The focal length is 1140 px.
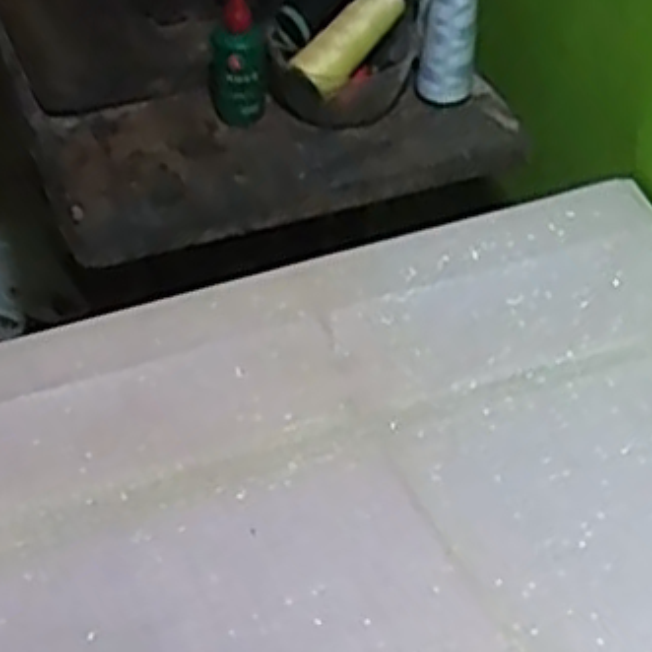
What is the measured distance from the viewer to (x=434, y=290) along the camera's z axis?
827 mm

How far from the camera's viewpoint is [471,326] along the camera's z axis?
31.58 inches

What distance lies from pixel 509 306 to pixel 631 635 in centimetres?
26.3

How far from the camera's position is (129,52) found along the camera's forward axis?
1.045 meters

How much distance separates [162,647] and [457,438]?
0.240m

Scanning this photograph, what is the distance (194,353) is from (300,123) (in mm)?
282

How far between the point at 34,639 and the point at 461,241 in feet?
1.410

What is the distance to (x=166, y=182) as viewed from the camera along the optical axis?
0.943m

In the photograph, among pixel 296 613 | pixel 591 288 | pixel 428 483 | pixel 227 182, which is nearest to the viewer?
pixel 296 613

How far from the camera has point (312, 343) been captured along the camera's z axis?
2.576 feet

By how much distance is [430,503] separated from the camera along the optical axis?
707mm

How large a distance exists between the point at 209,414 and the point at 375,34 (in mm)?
409

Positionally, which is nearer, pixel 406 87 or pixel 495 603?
pixel 495 603

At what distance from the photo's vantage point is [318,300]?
2.666ft

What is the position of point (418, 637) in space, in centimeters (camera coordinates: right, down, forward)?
(5.3, 17.6, 63.2)

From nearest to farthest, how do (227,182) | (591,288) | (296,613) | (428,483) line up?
(296,613) < (428,483) < (591,288) < (227,182)

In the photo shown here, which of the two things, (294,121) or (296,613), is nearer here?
(296,613)

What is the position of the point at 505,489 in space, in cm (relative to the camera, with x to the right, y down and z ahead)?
(11.3, 10.3, 71.5)

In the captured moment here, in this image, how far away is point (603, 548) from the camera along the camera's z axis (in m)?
0.681

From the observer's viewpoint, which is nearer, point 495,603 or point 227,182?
point 495,603

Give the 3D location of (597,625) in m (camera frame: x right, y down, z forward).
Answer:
(0.155, 0.171, 0.642)

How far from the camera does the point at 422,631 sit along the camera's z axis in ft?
2.085

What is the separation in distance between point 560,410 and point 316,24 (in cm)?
41.4
